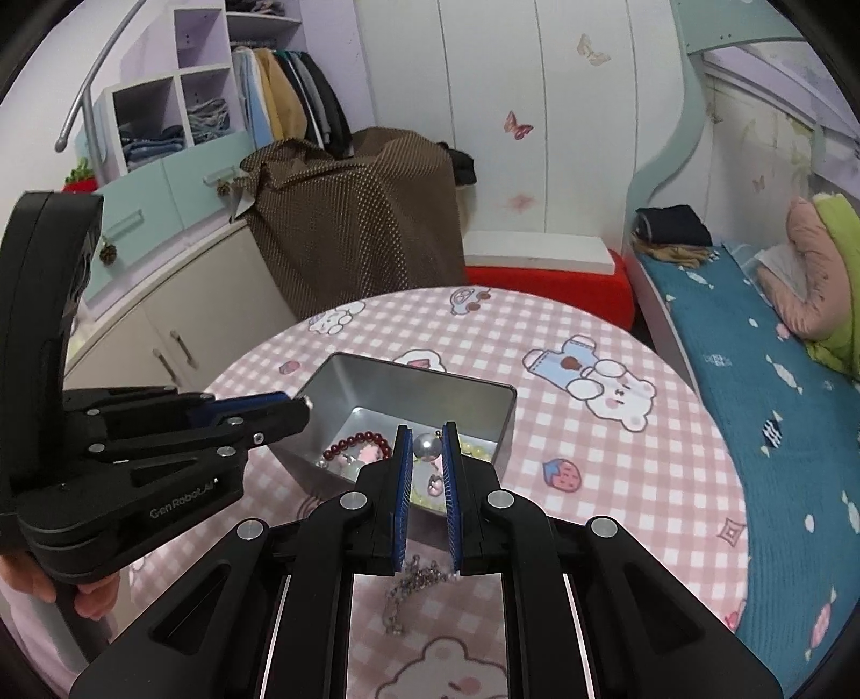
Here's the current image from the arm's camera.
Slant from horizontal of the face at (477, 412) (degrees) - 90°
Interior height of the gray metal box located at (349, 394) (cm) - 6.5 cm
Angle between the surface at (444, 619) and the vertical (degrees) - 90°
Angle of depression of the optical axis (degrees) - 39°
